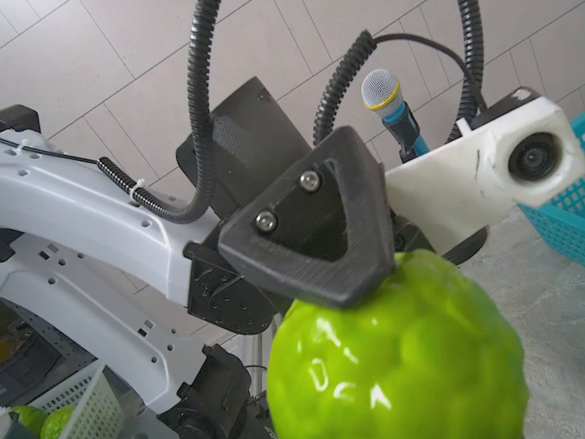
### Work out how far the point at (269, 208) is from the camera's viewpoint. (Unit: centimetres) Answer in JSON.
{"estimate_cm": 16.7}

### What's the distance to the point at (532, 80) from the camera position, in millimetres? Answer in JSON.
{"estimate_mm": 652}

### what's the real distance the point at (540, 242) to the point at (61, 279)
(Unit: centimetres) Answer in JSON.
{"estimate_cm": 54.3}

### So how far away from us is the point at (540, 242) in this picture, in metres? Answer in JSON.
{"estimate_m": 0.487}

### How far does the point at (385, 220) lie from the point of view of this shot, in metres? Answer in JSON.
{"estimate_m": 0.123}

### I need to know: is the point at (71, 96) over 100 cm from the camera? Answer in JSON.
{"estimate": false}

